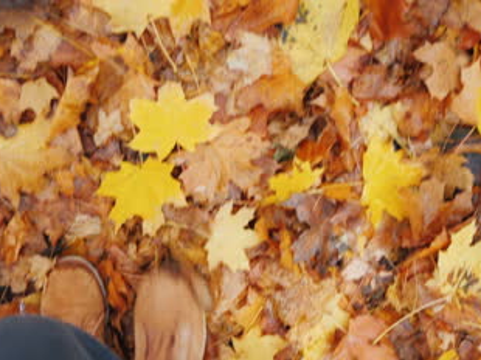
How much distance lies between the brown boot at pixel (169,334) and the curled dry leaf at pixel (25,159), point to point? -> about 0.35 metres
